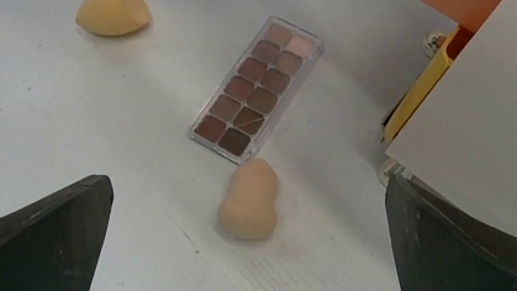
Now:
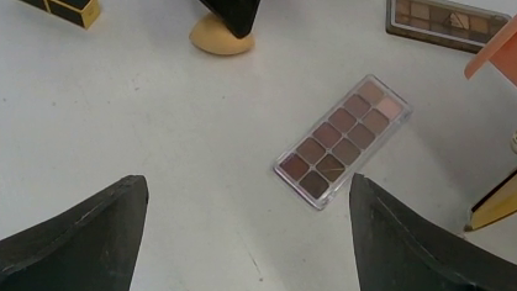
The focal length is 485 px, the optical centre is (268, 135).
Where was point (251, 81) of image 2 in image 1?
[150, 53]
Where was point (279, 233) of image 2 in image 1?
[208, 200]
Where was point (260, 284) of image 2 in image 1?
[197, 256]
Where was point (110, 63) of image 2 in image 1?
out of view
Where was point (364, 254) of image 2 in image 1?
on the gripper
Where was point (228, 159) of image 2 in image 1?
[140, 138]
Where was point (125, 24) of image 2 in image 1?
[4, 24]
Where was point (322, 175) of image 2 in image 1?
[241, 130]
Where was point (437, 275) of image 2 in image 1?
on the gripper
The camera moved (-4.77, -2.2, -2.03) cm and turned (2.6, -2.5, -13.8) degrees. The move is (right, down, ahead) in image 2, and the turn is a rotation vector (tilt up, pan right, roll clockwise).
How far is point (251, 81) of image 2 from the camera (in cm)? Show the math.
In image 1: (150, 53)
Lens distortion: small
Corrected for the turn = (150, 53) rotated by (-2.6, 2.5, 13.8) degrees = (193, 53)
Parallax in x = 193 - 251 = -58 px
Pixels from centre = 193 - 268 = -75 px
Depth = (focal length · move right - pixels from centre · move ahead) / parallax = (485 · (-4.77) - (-75) · (-2.03)) / (-58) = (-2313.45 - 152.25) / (-58) = -2465.7 / (-58) = 42.5 cm
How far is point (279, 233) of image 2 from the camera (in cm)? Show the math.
In image 1: (208, 200)
Lens distortion: small
Corrected for the turn = (208, 200) rotated by (-2.6, 2.5, 13.8) degrees = (212, 208)
Parallax in x = 212 - 279 = -67 px
Pixels from centre = 212 - 268 = -56 px
Depth = (focal length · move right - pixels from centre · move ahead) / parallax = (485 · (-4.77) - (-56) · (-2.03)) / (-67) = (-2313.45 - 113.68) / (-67) = -2427.13 / (-67) = 36.2 cm
